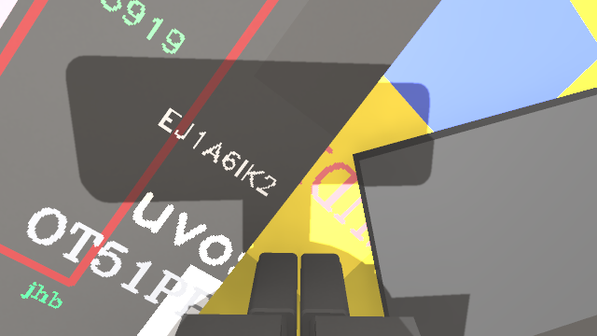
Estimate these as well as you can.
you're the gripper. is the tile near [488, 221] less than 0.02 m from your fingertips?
no
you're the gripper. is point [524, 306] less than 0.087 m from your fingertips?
yes
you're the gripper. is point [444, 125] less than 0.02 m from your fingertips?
no
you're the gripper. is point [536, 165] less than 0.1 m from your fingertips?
yes
